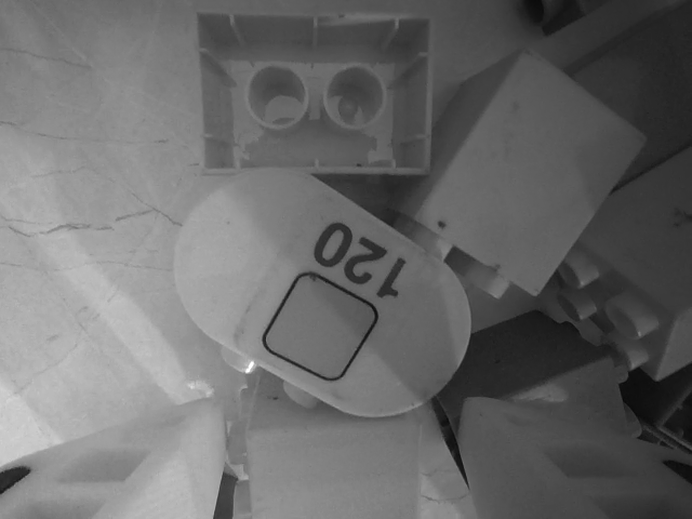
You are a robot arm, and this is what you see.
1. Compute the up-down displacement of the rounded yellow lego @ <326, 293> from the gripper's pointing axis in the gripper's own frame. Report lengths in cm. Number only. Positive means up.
3.0
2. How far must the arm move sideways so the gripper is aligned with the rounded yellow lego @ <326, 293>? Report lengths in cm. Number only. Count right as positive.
-0.4
